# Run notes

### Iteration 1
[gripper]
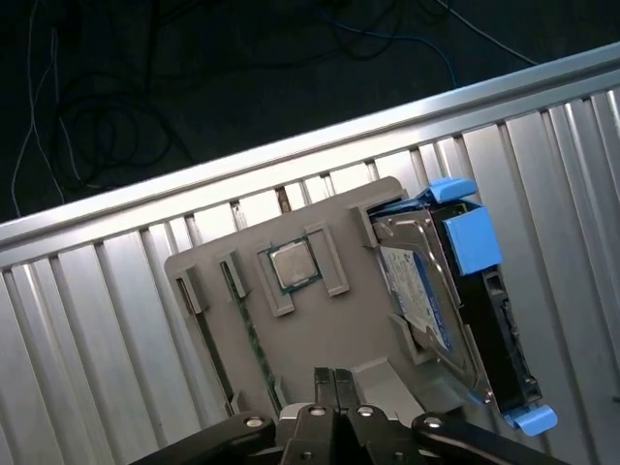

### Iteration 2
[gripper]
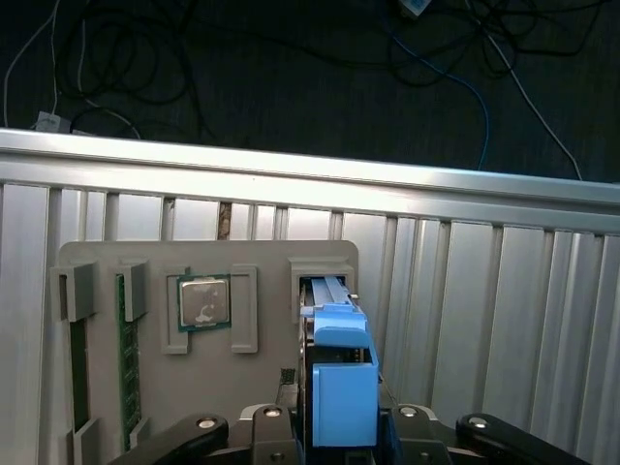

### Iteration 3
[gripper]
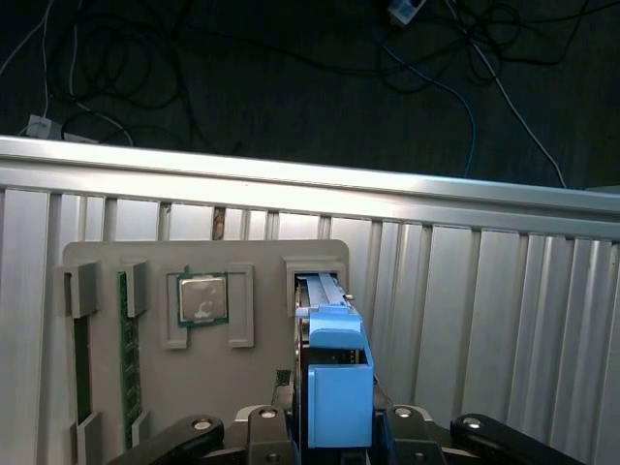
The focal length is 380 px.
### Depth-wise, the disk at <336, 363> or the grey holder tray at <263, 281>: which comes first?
Of the grey holder tray at <263, 281> and the disk at <336, 363>, the one nearer the lens is the disk.

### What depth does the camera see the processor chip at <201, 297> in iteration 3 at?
In camera coordinates, the processor chip at <201, 297> in iteration 3 has a depth of 269 mm.

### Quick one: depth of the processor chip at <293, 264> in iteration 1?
From where the picture was taken, the processor chip at <293, 264> in iteration 1 is about 306 mm away.

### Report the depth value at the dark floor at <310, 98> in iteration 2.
The camera is separated from the dark floor at <310, 98> in iteration 2 by 1054 mm.

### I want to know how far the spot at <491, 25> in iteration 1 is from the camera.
In camera coordinates, the spot at <491, 25> in iteration 1 has a depth of 1128 mm.

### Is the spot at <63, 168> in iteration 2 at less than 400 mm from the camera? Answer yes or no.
Yes

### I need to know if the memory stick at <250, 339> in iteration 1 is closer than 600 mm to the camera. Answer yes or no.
Yes

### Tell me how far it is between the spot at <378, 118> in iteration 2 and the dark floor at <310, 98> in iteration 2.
Straight-line distance, the spot at <378, 118> in iteration 2 to the dark floor at <310, 98> in iteration 2: 196 mm.

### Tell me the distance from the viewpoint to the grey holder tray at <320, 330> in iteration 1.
The grey holder tray at <320, 330> in iteration 1 lies at roughly 317 mm from the camera.

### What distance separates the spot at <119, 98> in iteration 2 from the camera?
The range from the camera to the spot at <119, 98> in iteration 2 is 1047 mm.

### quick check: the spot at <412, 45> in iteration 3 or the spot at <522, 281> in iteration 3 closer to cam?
Weighing the spot at <412, 45> in iteration 3 against the spot at <522, 281> in iteration 3 for camera distance, the nearer is the spot at <522, 281> in iteration 3.

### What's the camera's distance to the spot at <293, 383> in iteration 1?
The spot at <293, 383> in iteration 1 lies at roughly 317 mm from the camera.

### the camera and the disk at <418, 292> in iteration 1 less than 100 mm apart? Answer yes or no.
No

